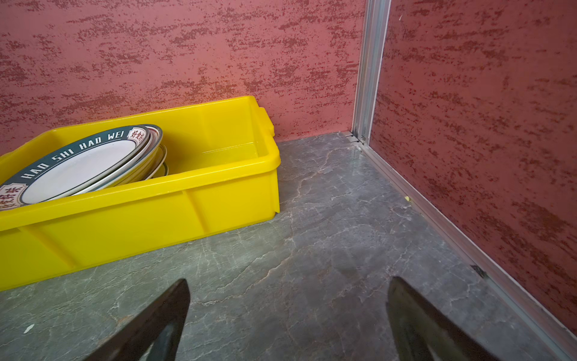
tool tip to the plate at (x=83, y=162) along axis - 20.9 cm
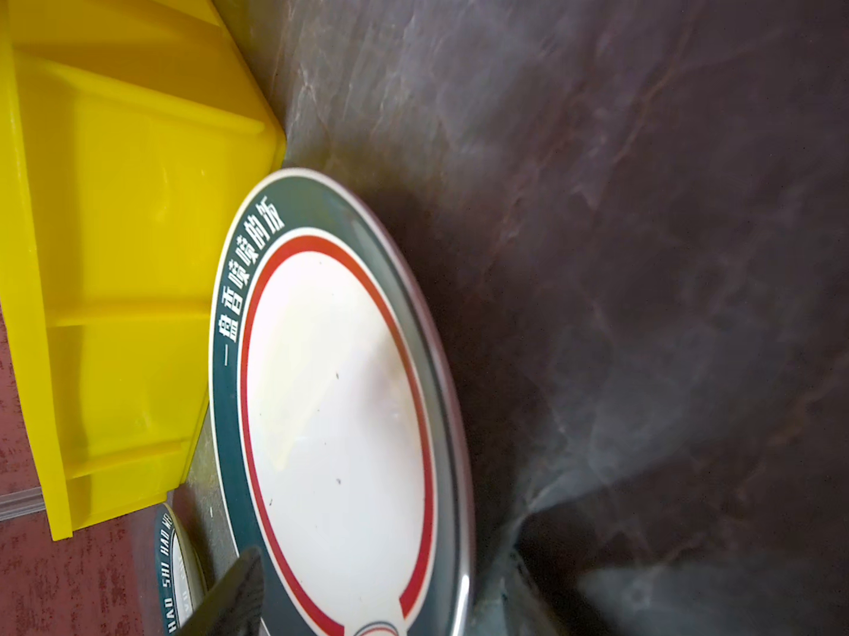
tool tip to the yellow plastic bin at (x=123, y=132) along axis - 8.5 cm
